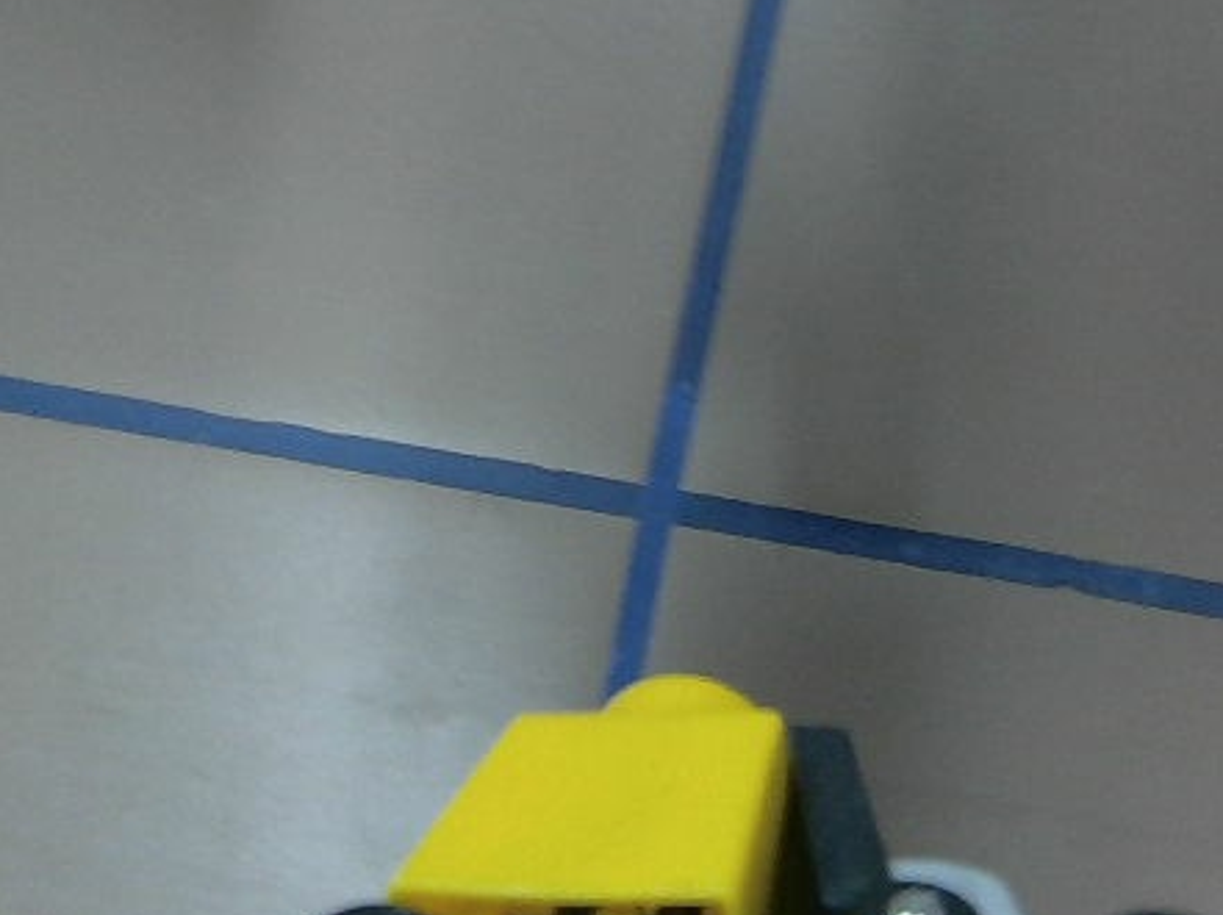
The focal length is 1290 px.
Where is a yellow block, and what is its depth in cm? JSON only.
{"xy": [644, 802], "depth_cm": 12.9}
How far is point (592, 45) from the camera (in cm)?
37.0
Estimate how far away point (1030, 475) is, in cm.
37.5
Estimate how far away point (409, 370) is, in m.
0.373
